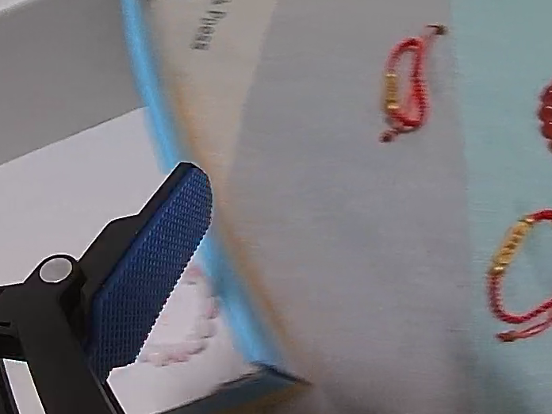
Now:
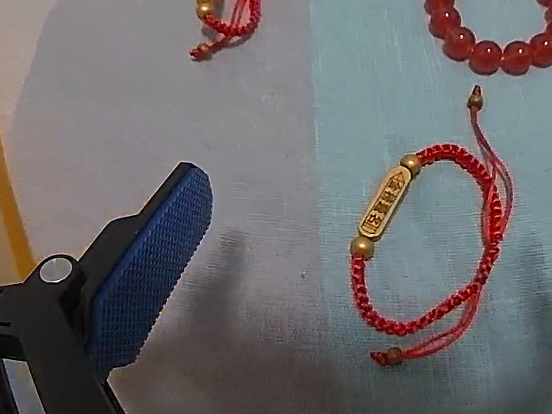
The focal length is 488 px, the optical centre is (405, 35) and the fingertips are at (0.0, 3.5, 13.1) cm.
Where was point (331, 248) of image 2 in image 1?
[477, 271]
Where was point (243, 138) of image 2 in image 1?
[418, 198]
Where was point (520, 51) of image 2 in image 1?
out of view
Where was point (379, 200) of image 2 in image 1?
[509, 241]
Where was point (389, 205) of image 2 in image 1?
[515, 244]
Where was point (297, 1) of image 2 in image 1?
[450, 102]
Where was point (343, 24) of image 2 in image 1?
[483, 123]
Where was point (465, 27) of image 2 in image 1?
out of view
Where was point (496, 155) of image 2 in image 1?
out of view
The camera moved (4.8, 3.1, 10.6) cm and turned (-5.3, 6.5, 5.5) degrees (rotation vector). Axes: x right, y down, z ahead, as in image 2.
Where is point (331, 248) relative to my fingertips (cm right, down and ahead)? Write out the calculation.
Same point in image 1: (477, 271)
Lens distortion: too large to triangulate
Estimated depth: about 15.7 cm
Right of the camera: about -2.6 cm
Down from the camera: about 7.4 cm
Offset = (right, down, depth) - fingertips = (-2.6, 7.4, 15.7) - (0.0, 3.5, 13.1) = (-2.6, 3.9, 2.6) cm
Would the fingertips close on that exact spot? no
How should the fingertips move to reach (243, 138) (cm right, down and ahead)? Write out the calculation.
Same point in image 1: (418, 198)
Lens distortion: too large to triangulate
Estimated depth: about 18.2 cm
Right of the camera: about -6.4 cm
Down from the camera: about 4.1 cm
Offset = (right, down, depth) - fingertips = (-6.4, 4.1, 18.2) - (0.0, 3.5, 13.1) = (-6.4, 0.6, 5.1) cm
Would the fingertips close on that exact spot? no
